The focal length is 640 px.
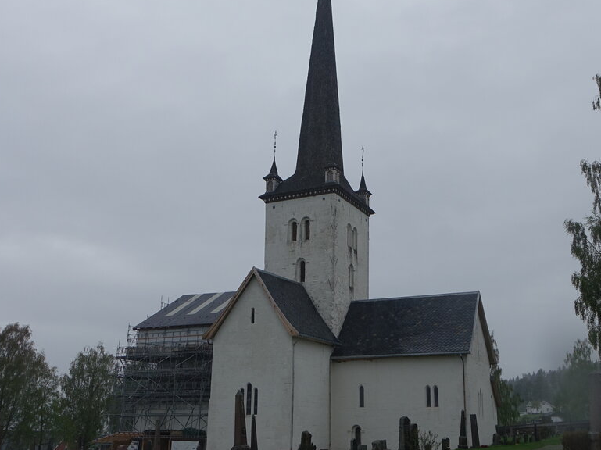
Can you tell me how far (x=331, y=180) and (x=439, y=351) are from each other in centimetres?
1332

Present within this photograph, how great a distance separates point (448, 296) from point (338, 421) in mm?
10182

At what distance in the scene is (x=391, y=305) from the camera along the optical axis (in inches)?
1608

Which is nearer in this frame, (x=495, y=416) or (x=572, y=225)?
(x=572, y=225)

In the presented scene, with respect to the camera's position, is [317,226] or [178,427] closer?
[317,226]

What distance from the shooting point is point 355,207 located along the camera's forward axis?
146 ft

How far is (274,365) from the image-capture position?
35052 mm

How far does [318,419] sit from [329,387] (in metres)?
2.25

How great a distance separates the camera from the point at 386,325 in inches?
1549

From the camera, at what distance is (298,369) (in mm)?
34894

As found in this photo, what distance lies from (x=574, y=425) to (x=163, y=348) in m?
33.2

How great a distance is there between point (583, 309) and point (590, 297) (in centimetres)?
73

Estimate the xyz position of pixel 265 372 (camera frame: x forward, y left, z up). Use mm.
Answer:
(35202, 1896, -8066)

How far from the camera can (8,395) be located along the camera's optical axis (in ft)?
171

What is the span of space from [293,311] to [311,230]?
7091 mm

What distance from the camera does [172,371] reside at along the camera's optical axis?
5273 centimetres

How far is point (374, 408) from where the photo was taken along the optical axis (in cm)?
3654

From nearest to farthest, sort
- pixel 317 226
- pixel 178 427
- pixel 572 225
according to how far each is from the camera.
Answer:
pixel 572 225, pixel 317 226, pixel 178 427

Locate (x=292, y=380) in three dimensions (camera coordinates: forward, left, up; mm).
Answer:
(34343, 392, -8346)

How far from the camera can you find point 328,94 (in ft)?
152

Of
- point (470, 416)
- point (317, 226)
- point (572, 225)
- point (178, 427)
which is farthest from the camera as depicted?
point (178, 427)

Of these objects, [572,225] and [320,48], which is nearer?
[572,225]

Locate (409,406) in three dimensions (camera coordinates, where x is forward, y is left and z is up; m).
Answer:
(35.45, -6.12, -10.13)
